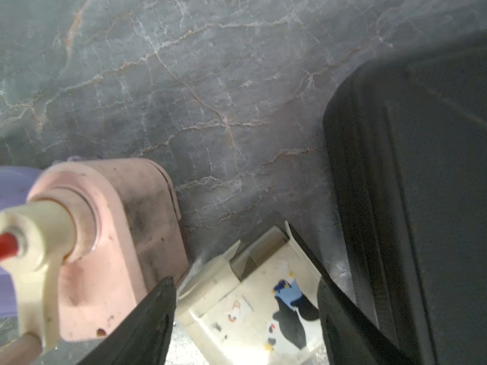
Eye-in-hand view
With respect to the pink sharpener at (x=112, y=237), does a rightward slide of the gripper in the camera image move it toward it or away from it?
away from it
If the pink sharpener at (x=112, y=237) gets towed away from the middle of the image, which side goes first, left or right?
left
